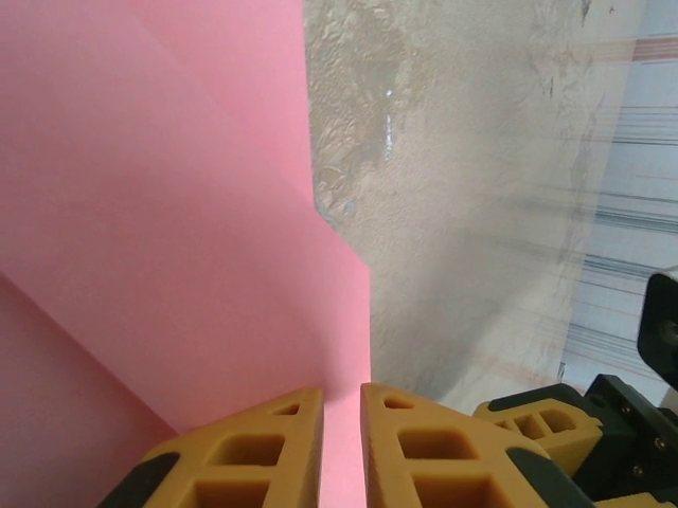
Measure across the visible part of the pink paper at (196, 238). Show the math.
Real span ≈ 5.3 cm
Endpoints: (92, 355), (283, 142)
Span in pixels = √((283 − 92)² + (355 − 142)²) = 286 px
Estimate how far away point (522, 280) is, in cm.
30.0
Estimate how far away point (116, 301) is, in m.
0.061
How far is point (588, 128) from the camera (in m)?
0.379
